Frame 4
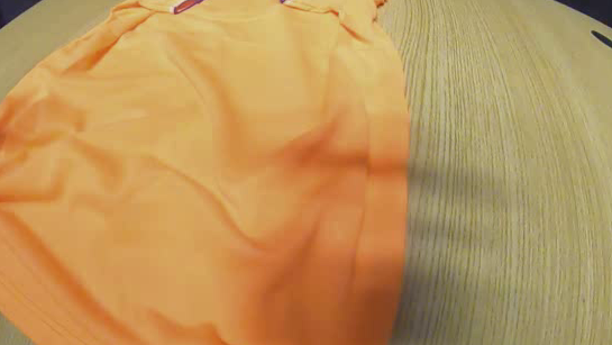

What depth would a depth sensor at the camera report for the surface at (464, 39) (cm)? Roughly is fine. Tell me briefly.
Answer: Roughly 28 cm from the viewpoint.
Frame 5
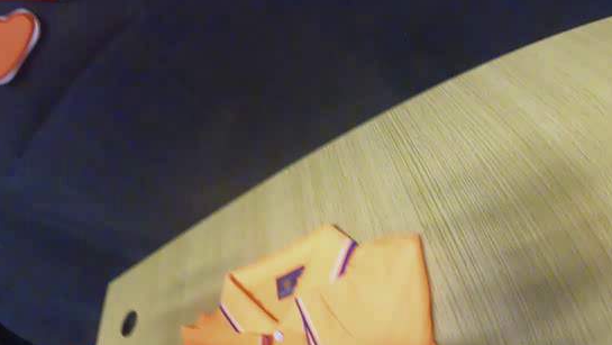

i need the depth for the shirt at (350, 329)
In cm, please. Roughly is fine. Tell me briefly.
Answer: Its depth is about 26 cm.
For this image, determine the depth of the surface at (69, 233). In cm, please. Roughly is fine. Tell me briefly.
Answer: Roughly 54 cm from the viewpoint.
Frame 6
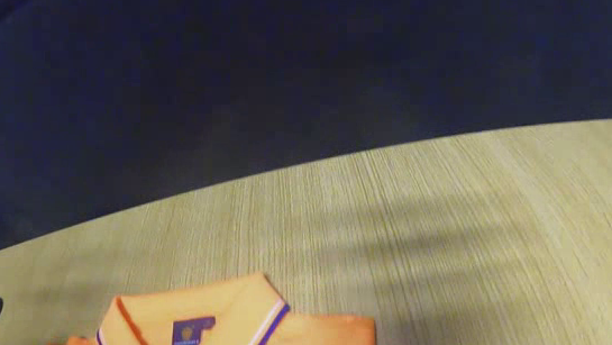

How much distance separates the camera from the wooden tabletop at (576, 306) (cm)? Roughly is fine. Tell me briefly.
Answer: About 18 cm.
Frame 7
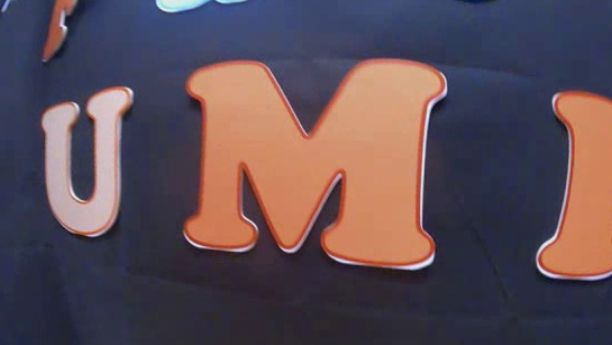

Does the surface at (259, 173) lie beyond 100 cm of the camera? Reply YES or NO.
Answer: NO
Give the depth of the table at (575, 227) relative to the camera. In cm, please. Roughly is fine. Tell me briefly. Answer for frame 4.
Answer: Roughly 16 cm.
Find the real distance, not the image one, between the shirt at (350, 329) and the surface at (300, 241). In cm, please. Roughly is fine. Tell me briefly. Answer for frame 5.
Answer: It's about 14 cm.
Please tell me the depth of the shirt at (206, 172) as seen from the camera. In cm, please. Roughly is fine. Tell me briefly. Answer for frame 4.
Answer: 17 cm.
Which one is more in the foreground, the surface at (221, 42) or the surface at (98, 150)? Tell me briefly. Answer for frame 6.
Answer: It looks like the surface at (221, 42) is nearer.
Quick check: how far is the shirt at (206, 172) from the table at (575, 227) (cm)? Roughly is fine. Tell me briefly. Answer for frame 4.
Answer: The distance is about 20 cm.
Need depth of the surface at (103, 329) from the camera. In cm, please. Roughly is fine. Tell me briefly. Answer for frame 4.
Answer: I'd estimate 13 cm.
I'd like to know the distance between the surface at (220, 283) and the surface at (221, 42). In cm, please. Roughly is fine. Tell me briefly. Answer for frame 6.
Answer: Looks like 23 cm.
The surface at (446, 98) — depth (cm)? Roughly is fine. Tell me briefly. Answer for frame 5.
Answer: About 40 cm.
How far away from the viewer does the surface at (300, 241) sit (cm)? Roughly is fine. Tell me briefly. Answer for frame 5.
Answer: Close to 37 cm.
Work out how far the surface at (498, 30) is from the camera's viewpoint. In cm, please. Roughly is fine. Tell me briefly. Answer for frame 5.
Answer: Depth: 36 cm.
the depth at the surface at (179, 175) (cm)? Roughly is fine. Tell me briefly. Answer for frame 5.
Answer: The camera is 49 cm from the surface at (179, 175).
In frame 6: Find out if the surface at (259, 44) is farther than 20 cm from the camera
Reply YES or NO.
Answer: YES
